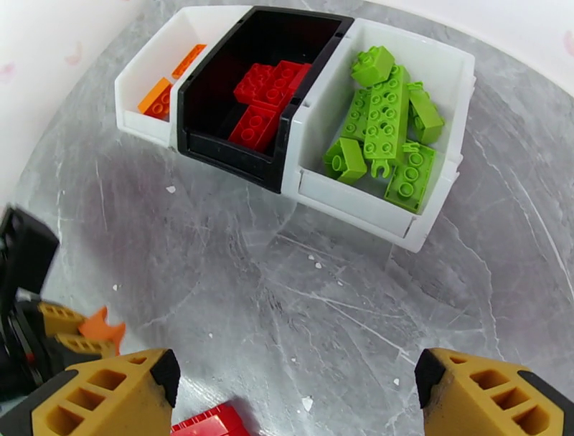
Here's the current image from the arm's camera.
Q: Is the red studded plastic brick near x=255, y=77 beyond a 510 millimeters straight-line reach from the fingertips of the gripper?
A: Nope.
Q: Which lateral direction in the image, right or left, should the red lego near x=219, y=421 be shifted to align with the gripper?
A: Right.
Q: To be placed on the red lego near x=219, y=421, does the red studded plastic brick near x=255, y=77 have to go down or up in the frame?
A: Down.
Q: In camera depth, does carrying the red lego near x=219, y=421 to the smaller orange brick near x=176, y=72 take it farther from the lens or closer to the lens?
A: Farther.
Q: What horizontal direction in the frame should the smaller orange brick near x=176, y=72 be shifted so that it lines up with the gripper?
A: Right.
Q: In screen terms, is the smaller orange brick near x=176, y=72 up or down from the red lego near x=219, y=421?
A: Up.
